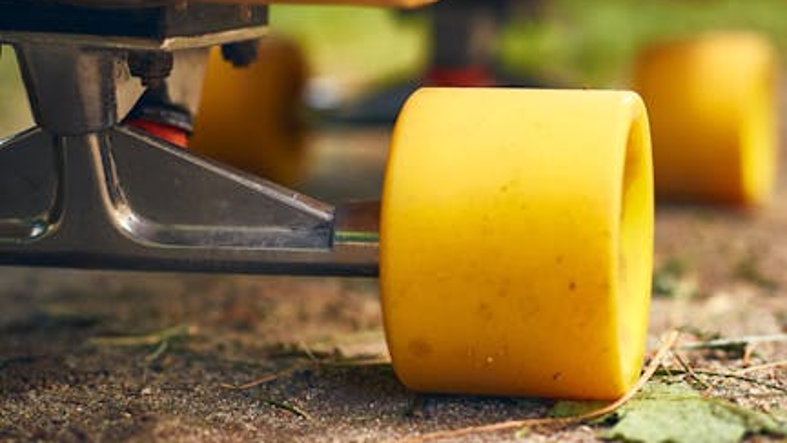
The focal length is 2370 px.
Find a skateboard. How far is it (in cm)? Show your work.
Pixel: (665, 73)
Edge pixels: (288, 41), (775, 128)
Apparent size = √((775 − 288)² + (128 − 41)²) = 495 px
Real size ≈ 16.6 cm
Depth = focal length × real size ÷ apparent size = 2370 × 16.6 ÷ 495 = 79.5 cm
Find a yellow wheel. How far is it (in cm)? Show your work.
Pixel: (518, 243)
Edge pixels: (514, 392), (521, 90)
Apparent size = √((521 − 514)² + (392 − 90)²) = 302 px
Real size ≈ 6.6 cm
Depth = focal length × real size ÷ apparent size = 2370 × 6.6 ÷ 302 = 51.8 cm
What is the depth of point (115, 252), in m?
0.55
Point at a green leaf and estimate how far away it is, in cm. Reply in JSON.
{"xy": [727, 427], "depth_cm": 51.8}
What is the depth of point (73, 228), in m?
0.55
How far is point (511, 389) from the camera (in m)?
0.53
